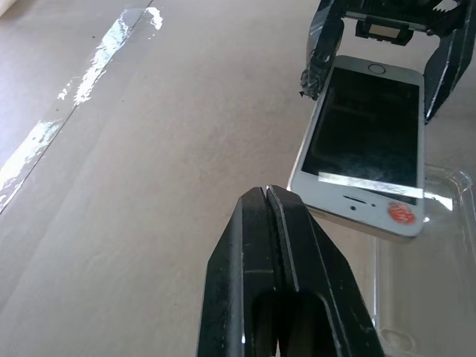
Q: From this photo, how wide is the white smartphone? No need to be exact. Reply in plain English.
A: Roughly 6 centimetres.
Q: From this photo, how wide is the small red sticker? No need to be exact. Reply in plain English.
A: The small red sticker: about 1 centimetre.
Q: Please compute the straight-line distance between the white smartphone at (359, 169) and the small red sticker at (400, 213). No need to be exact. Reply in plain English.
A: Around 3 centimetres.
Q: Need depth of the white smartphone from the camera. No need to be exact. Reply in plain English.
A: It's about 14 centimetres away.
